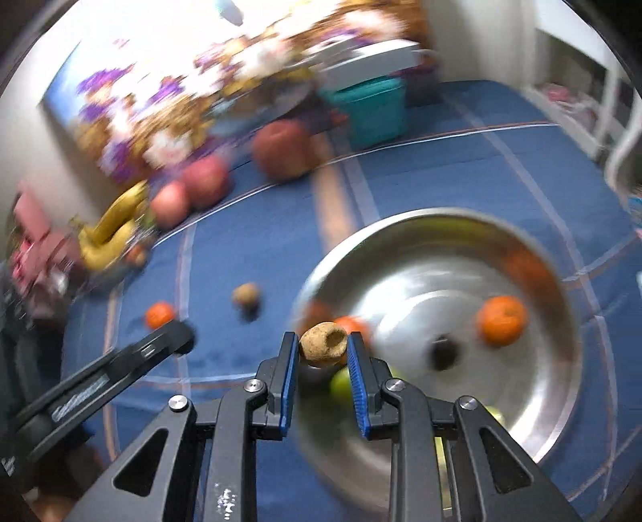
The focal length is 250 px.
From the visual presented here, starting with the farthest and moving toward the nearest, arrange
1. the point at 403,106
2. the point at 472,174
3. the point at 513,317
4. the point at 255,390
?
the point at 403,106
the point at 472,174
the point at 513,317
the point at 255,390

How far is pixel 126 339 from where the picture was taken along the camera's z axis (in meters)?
0.29

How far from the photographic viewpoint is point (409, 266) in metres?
0.20

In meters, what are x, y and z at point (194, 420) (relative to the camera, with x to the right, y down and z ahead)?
(-0.041, 0.047, 0.063)

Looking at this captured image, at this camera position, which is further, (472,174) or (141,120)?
(141,120)

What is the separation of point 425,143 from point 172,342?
0.32m

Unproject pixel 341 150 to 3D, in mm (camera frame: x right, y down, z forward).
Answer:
(27, -161, 287)

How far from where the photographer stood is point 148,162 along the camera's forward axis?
12.00 inches

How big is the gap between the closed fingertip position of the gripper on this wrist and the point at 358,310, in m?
0.08

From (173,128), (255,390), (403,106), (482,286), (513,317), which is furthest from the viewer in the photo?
(173,128)

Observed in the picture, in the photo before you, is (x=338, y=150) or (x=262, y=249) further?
(x=338, y=150)

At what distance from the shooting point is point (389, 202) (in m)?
0.23

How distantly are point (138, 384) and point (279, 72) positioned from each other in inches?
18.16

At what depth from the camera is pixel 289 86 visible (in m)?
0.26

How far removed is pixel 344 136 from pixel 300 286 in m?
0.22

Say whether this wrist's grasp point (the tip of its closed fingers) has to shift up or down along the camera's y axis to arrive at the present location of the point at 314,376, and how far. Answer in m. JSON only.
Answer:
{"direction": "down", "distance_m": 0.034}

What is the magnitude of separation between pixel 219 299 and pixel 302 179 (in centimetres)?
17.0

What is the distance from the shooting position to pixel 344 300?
0.654ft

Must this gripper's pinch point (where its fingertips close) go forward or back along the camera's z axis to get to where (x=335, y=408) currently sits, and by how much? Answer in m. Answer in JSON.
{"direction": "forward", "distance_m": 0.041}

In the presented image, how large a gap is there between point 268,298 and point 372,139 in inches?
8.80

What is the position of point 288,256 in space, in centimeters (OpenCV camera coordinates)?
(-3.1, -1.9, 24.0)

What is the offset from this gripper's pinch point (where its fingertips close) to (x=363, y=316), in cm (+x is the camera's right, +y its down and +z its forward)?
(3.4, -0.4, 6.9)

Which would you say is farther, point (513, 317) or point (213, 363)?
point (213, 363)

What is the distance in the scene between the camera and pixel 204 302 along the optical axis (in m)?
0.26

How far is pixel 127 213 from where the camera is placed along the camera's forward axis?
0.29 m

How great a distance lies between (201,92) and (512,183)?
16.11 inches

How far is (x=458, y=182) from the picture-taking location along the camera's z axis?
0.709ft
